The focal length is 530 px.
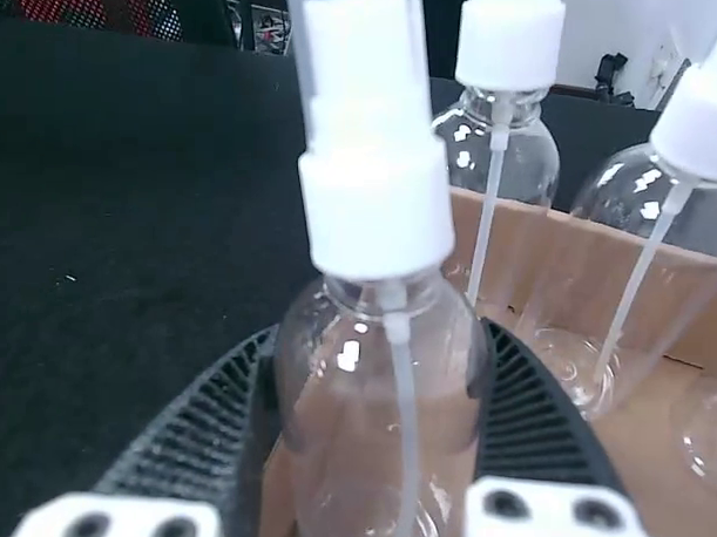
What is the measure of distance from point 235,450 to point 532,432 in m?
0.051

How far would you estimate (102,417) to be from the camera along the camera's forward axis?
0.584ft

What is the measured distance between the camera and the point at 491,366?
0.354 feet

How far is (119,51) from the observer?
325 millimetres

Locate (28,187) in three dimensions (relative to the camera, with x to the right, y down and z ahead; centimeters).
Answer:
(-15.2, -3.8, 24.5)

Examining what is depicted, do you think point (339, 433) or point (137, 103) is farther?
point (137, 103)

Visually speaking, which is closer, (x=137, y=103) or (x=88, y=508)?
(x=88, y=508)

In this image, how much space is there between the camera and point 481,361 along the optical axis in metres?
0.106

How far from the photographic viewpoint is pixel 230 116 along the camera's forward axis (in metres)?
0.285

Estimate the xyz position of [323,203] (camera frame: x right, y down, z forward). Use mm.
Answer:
(-5, -10, 80)

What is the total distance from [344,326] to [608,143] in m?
0.251

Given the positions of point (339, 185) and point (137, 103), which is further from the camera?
point (137, 103)

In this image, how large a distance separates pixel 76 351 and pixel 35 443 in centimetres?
3.4

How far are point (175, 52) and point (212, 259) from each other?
176 mm

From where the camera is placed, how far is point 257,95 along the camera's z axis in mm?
299

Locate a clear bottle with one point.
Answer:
(381, 417)

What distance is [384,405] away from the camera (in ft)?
0.318

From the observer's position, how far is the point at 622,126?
0.299 metres
